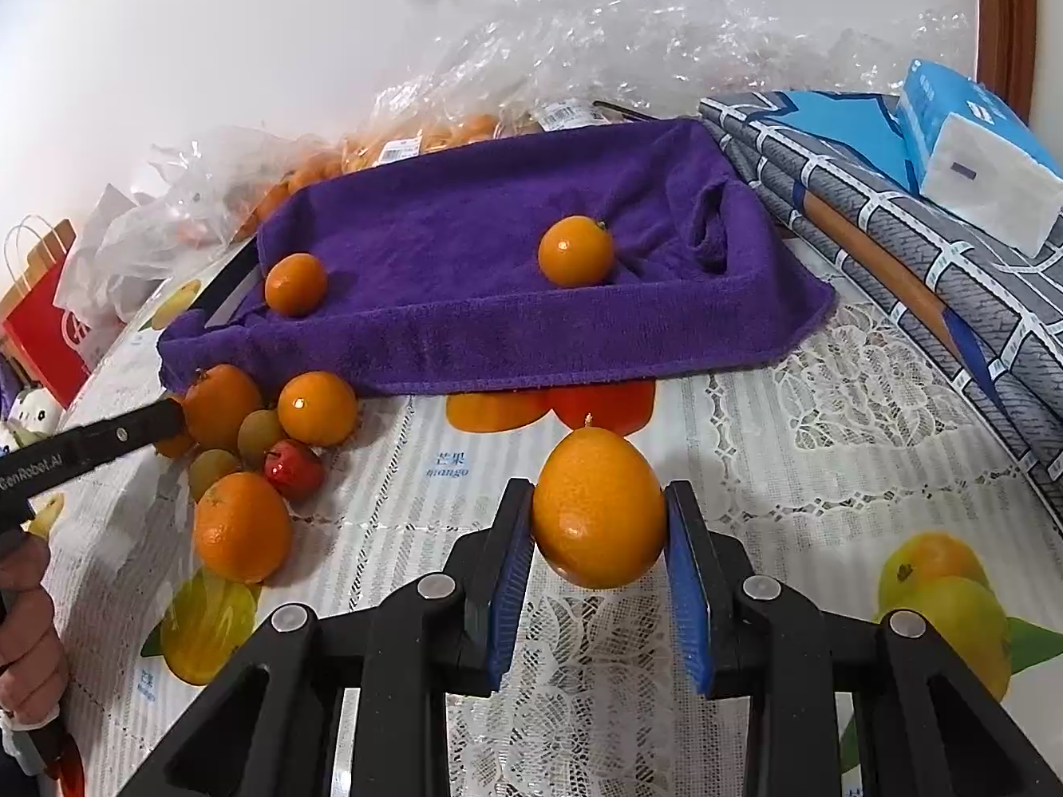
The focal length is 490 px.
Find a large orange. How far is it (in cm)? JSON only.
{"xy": [596, 501], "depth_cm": 9.7}
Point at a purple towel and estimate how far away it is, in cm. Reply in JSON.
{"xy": [436, 306], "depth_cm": 17.6}
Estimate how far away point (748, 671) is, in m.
0.060
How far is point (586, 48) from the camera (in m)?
0.374
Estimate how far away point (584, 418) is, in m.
0.178
